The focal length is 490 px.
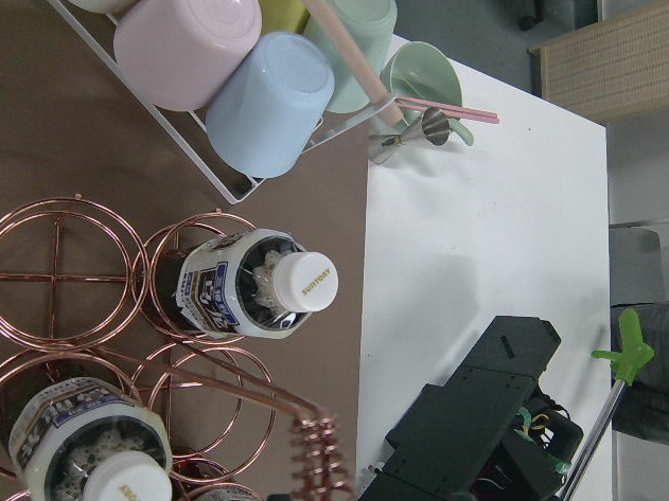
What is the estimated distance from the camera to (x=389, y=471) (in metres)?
0.58

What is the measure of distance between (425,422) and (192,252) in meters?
0.41

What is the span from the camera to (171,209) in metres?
0.43

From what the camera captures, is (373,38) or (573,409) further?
(573,409)

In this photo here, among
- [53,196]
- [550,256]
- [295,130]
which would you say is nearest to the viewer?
[295,130]

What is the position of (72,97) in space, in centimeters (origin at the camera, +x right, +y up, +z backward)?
(-21.0, 12.2, -39.6)

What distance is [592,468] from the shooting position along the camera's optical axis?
942mm

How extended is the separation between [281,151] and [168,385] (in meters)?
0.22

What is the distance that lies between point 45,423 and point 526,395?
0.51 meters

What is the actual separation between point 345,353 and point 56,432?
0.32m

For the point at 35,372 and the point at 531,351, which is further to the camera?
the point at 531,351

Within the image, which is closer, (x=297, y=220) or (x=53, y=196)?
(x=53, y=196)

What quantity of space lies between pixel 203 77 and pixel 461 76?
1.945 ft

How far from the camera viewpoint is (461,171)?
31.19 inches

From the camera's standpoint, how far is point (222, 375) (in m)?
0.45

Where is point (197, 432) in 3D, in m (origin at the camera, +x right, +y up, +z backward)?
(-0.120, -0.160, -0.432)

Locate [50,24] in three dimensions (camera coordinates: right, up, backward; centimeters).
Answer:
(-22.5, 17.9, -39.1)

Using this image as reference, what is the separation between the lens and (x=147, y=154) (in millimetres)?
426

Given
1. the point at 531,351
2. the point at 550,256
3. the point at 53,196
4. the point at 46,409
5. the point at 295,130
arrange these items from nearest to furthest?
the point at 46,409, the point at 295,130, the point at 53,196, the point at 531,351, the point at 550,256

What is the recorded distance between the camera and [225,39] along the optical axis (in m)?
0.30

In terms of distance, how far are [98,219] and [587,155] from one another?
0.95 meters

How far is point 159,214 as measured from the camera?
428mm

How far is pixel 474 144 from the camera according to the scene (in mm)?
815
